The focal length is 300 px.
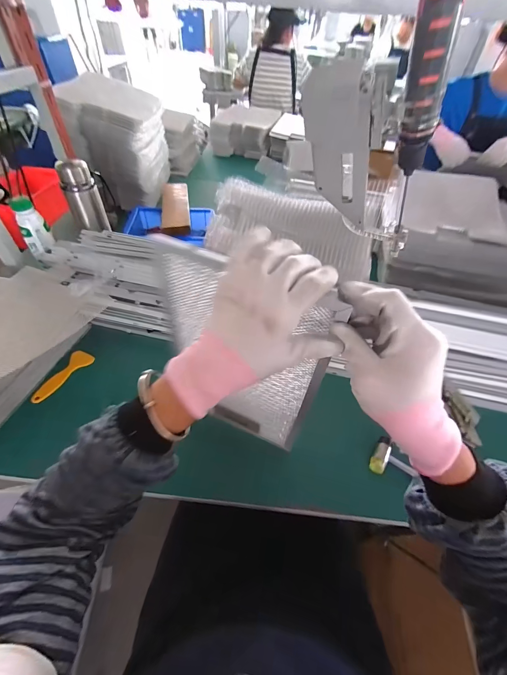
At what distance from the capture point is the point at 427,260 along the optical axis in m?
0.78

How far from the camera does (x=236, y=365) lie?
241 millimetres

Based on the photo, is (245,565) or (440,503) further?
(245,565)

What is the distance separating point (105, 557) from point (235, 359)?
4.028 ft

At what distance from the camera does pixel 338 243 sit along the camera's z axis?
0.65m

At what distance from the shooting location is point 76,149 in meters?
0.94

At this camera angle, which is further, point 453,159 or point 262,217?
point 453,159

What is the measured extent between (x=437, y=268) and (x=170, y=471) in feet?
2.66

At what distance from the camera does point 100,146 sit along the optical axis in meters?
0.96

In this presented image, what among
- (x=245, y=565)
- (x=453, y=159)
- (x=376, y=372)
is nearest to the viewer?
(x=376, y=372)

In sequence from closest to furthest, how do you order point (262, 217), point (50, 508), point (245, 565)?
point (50, 508) → point (245, 565) → point (262, 217)

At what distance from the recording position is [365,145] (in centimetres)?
33.4

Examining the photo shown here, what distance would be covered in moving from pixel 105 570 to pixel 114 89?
5.590 feet

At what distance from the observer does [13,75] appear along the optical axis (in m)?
0.68

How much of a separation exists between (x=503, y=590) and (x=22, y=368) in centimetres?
73.0

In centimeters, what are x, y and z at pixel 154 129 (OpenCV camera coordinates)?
(-36.8, -77.2, 110.6)

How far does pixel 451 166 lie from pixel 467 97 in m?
0.37

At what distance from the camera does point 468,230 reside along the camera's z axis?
0.73 m

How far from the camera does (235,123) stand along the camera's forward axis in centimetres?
152.8

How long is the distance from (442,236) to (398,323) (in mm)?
696

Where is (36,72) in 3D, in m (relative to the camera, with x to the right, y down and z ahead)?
(-0.526, -0.643, 0.723)

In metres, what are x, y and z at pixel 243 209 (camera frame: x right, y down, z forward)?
(-0.023, -0.287, 0.670)

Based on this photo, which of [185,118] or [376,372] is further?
[185,118]
